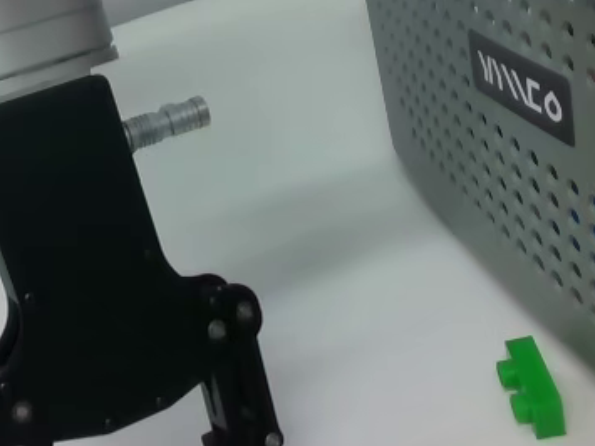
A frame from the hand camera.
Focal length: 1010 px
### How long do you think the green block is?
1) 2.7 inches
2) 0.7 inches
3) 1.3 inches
3

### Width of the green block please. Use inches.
0.6 inches

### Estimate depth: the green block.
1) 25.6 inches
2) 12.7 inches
2

